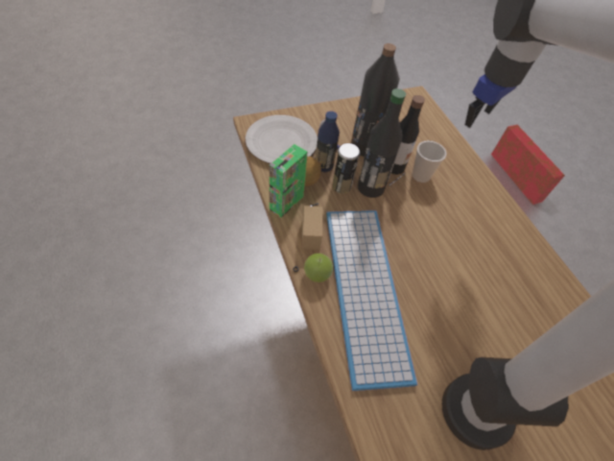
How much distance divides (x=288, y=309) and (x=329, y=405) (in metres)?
0.43

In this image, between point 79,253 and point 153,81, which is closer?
point 79,253

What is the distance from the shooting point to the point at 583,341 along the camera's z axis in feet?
1.53

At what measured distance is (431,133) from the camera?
4.119 ft

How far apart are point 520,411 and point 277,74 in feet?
8.52

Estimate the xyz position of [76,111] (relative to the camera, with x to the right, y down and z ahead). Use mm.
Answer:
(-1373, -705, 2416)

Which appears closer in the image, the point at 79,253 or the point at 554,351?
the point at 554,351

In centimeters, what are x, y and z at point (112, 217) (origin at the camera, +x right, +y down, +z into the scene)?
(-95.6, -6.4, 199.7)

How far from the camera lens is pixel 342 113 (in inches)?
50.34

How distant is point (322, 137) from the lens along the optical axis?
3.387 feet

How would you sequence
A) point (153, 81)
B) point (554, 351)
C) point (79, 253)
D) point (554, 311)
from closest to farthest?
1. point (554, 351)
2. point (554, 311)
3. point (79, 253)
4. point (153, 81)

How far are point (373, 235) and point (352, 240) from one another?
5.6cm

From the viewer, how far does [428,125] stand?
127.6cm

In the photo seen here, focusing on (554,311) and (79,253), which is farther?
(79,253)

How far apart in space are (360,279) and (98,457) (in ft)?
3.91

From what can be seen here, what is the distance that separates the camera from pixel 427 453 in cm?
74.0

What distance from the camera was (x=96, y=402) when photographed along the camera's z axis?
1512 mm

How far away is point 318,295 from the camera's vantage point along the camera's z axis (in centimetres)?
90.8

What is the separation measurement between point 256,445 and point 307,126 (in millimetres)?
1132

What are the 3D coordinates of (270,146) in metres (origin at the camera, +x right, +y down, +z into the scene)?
(-0.106, -0.241, 1.165)

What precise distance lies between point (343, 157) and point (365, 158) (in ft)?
0.21

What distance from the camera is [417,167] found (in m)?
1.10

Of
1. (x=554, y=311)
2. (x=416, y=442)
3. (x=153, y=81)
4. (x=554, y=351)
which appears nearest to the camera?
(x=554, y=351)
